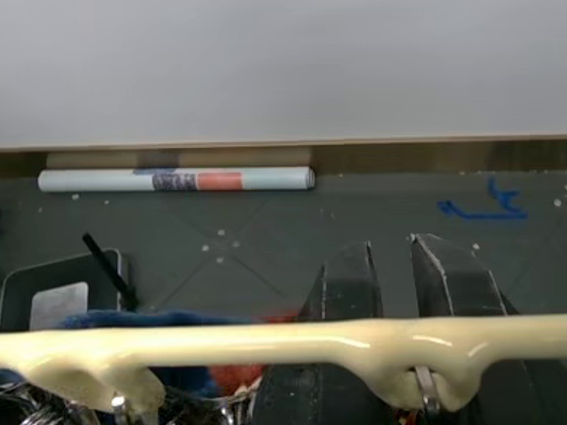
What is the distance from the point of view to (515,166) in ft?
3.37

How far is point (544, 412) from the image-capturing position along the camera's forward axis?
0.06 metres

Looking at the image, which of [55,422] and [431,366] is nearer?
[431,366]

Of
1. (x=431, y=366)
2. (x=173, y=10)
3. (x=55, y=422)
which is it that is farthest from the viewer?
(x=173, y=10)

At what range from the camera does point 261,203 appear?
3.359ft

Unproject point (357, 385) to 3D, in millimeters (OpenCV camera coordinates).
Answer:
(8, 19, 62)

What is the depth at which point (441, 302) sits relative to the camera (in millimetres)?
73

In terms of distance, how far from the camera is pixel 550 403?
0.194 feet

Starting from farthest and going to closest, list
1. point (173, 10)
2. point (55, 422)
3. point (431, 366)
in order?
1. point (173, 10)
2. point (55, 422)
3. point (431, 366)

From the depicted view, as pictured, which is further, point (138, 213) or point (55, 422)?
point (138, 213)

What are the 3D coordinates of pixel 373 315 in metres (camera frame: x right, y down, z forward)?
(0.011, 0.013, 0.070)

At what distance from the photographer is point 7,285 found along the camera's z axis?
2.927ft

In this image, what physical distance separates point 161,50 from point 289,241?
0.37 meters

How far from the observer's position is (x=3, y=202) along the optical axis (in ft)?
3.61

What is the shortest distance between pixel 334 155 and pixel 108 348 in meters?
0.99

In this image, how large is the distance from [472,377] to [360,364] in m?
0.01

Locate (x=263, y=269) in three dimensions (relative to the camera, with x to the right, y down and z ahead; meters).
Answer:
(-0.031, 0.093, 0.948)

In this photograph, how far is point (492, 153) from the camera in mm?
1004

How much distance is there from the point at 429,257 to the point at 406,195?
0.93m

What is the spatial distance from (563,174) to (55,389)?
3.449ft

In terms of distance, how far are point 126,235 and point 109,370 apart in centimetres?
99.6

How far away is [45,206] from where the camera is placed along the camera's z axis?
1.09 meters
